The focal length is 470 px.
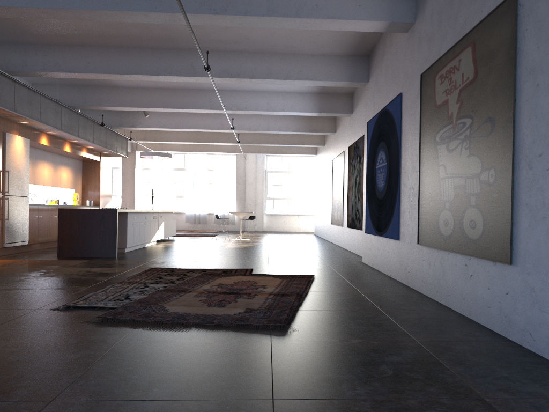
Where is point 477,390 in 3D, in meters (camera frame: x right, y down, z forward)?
(1.00, 0.95, 2.60)

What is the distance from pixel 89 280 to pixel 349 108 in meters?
7.86

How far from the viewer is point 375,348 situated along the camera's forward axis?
11.1 ft

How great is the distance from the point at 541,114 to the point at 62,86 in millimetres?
11342

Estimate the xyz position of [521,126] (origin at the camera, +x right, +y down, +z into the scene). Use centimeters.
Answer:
(171, -67, 356)

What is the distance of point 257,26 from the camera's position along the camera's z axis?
642cm

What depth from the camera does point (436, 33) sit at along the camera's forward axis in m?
5.44

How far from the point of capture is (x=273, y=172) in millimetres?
23563

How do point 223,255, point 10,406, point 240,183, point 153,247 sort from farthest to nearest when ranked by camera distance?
point 240,183 > point 153,247 > point 223,255 > point 10,406

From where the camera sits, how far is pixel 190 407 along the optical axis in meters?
2.31

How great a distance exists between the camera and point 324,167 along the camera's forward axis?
58.1ft

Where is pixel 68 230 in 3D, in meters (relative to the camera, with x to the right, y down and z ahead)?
(-4.45, 0.28, 9.35)

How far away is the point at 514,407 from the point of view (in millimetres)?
2370

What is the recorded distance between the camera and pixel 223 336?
11.9 feet

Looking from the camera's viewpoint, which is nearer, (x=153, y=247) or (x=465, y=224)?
(x=465, y=224)

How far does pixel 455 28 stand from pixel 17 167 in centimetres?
886

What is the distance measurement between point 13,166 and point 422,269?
8.35 m

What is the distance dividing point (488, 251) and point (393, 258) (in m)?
3.10

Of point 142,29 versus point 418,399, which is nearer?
point 418,399

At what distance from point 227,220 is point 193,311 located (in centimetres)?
1882

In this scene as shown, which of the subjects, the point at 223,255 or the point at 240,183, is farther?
the point at 240,183

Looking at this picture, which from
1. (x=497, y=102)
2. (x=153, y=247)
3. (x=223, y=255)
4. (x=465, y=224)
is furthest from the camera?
(x=153, y=247)

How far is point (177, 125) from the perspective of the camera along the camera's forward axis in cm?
1462
